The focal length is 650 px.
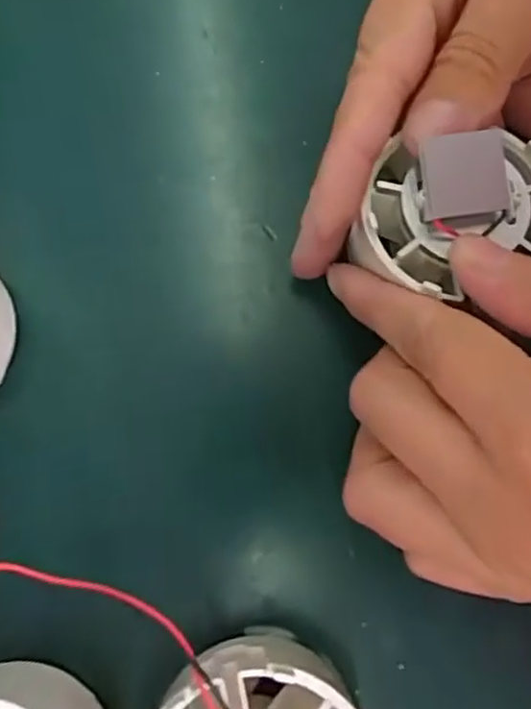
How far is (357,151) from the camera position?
0.152m

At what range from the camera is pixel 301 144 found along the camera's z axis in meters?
0.200

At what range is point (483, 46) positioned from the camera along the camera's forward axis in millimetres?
145

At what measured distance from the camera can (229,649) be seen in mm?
157

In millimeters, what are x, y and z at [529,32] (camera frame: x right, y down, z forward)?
(63, -77, 142)

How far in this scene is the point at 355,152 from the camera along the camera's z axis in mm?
152

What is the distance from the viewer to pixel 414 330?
148 mm

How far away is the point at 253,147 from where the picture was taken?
20.0 centimetres

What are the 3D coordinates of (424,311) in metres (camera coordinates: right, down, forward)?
(0.038, -0.012, 0.150)

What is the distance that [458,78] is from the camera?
149mm

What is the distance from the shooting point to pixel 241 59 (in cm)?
20.5

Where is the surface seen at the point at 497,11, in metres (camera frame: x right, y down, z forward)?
(0.055, -0.081, 0.140)
